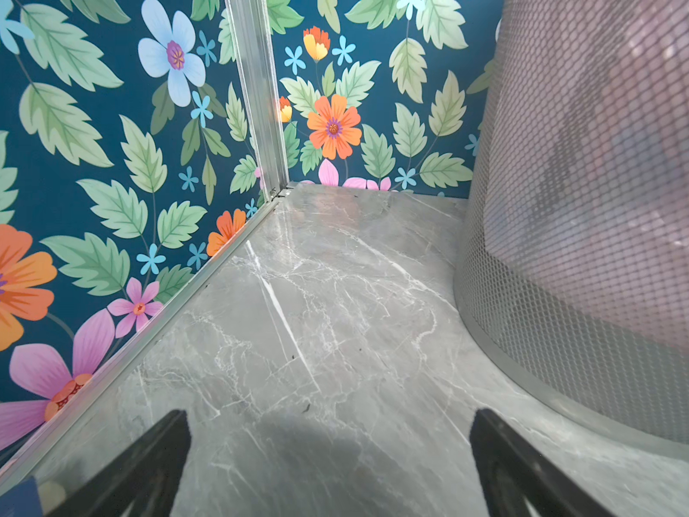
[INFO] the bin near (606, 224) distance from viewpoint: 5 inches.
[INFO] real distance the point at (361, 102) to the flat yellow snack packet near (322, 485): Flat yellow snack packet not found.
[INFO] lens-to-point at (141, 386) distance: 8 inches.
